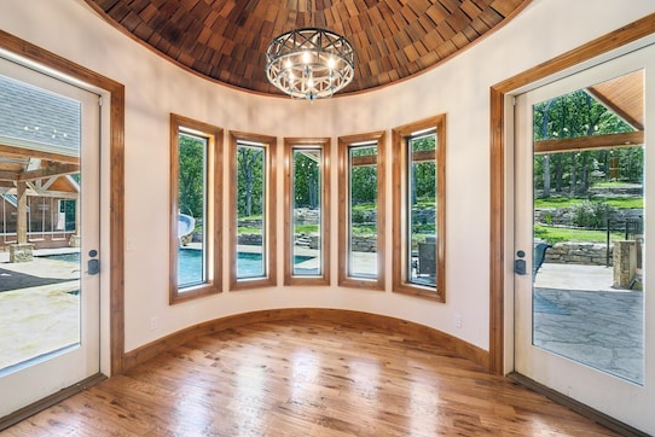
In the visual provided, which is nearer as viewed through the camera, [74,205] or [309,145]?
[74,205]

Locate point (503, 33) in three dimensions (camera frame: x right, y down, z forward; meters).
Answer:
(1.50, -1.59, 2.77)

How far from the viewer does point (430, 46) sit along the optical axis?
3296 mm

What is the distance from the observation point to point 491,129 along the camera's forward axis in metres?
2.87

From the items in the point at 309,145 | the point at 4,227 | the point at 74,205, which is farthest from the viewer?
the point at 309,145

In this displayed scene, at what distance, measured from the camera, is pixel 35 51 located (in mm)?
2025

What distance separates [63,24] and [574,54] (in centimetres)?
369

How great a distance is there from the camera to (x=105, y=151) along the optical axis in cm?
253

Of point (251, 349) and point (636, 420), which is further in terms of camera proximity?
point (251, 349)

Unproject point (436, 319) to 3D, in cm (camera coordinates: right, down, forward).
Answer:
(116, 109, 343)

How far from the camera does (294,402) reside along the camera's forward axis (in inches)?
90.0

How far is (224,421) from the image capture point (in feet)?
6.71

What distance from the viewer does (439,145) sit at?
3.41m

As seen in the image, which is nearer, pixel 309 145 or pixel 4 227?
pixel 4 227

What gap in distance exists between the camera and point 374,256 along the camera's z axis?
4.11m

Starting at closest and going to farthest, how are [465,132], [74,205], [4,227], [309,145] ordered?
[4,227]
[74,205]
[465,132]
[309,145]

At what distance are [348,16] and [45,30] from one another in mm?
2654

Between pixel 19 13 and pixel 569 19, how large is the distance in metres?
3.77

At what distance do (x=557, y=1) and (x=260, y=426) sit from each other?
3660mm

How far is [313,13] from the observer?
3262 mm

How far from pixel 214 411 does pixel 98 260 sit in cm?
156

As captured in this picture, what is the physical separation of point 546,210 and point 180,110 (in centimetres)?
356

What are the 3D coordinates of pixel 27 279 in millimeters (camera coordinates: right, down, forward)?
(-2184, 442, 2130)
